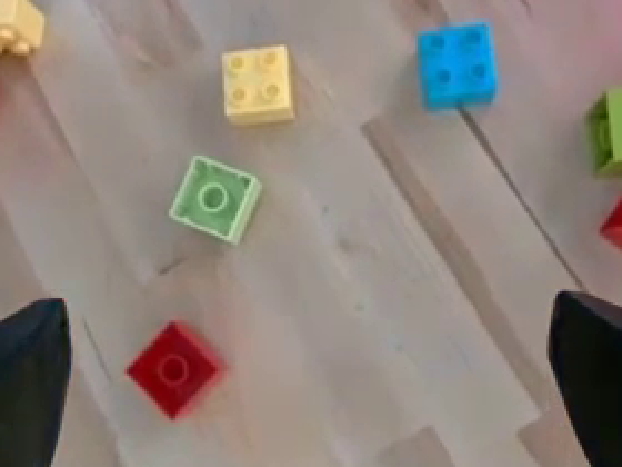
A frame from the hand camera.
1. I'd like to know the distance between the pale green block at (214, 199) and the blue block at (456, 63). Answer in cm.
I get 13 cm.
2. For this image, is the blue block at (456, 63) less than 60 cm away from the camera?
Yep
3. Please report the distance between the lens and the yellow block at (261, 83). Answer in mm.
341 mm, roughly.
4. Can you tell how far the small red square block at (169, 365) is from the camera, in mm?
Its depth is about 325 mm.
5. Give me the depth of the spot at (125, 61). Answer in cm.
Looks like 37 cm.
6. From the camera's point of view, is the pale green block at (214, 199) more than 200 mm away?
Yep
